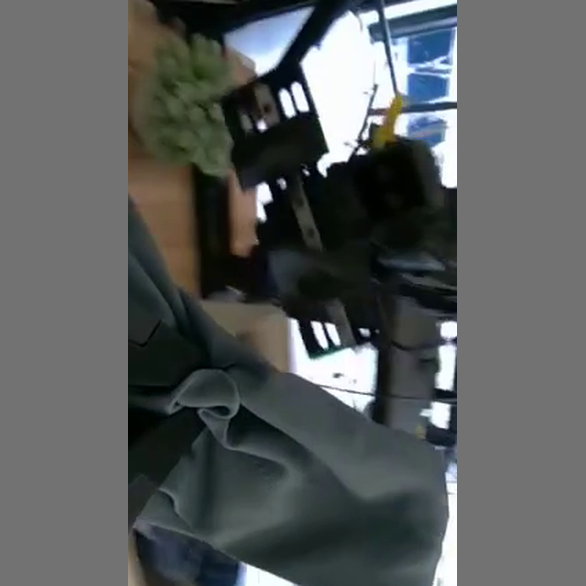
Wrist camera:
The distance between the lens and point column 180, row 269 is 703 mm.
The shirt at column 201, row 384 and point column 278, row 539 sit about 68 mm from each other.
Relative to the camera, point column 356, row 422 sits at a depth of 114 mm.
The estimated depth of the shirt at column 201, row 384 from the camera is 93 mm.
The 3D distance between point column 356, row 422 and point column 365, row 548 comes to 42 mm.
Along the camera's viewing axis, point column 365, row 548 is 123 mm out.
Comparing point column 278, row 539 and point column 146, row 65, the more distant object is point column 146, row 65.
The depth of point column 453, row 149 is 3538 mm.
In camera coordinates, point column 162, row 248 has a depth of 664 mm.
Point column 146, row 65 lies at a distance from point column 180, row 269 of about 278 mm.
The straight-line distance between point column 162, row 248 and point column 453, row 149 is 3345 mm.
